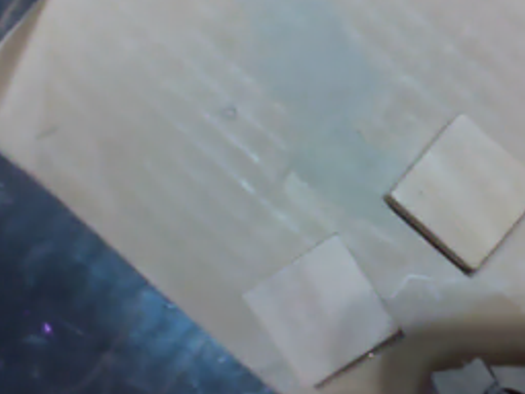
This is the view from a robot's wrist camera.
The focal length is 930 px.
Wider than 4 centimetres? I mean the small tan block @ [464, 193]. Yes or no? No
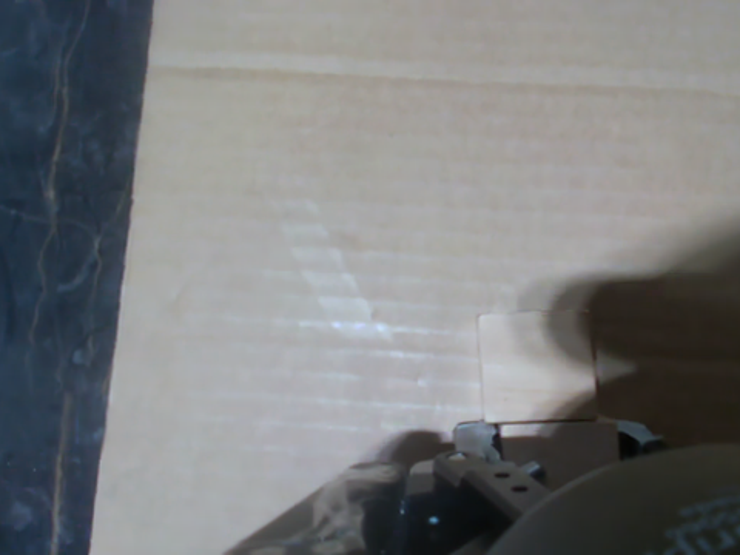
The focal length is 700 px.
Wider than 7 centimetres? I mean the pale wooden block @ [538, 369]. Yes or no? No
